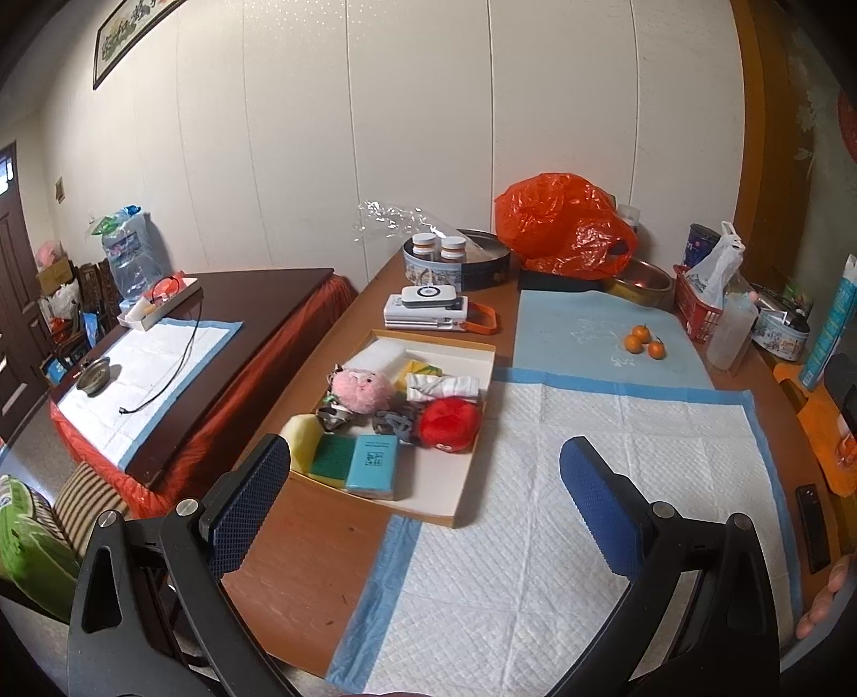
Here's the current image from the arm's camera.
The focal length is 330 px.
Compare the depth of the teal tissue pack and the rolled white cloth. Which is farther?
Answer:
rolled white cloth
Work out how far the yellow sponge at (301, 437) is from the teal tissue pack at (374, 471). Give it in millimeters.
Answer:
87
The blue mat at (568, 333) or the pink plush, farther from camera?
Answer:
blue mat
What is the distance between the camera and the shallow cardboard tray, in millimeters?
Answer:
336
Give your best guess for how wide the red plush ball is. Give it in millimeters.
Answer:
71
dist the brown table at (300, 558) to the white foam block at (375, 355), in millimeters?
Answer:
296
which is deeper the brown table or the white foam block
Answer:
white foam block
